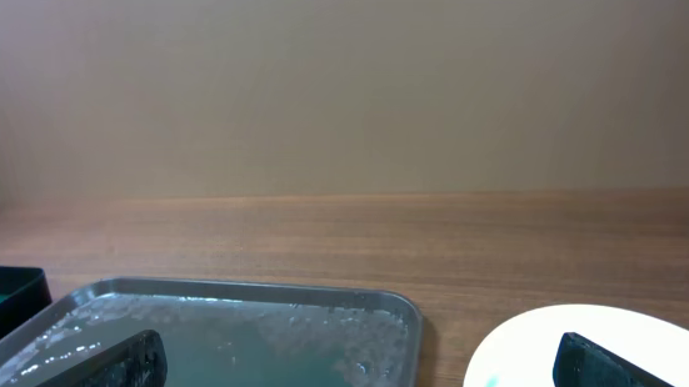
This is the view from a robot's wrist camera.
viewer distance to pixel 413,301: 39.3 centimeters
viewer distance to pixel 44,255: 60.4 centimeters
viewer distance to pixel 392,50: 54.2 centimeters
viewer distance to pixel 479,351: 28.4 centimeters
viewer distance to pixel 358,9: 53.0 centimeters
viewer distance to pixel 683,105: 48.1 centimeters
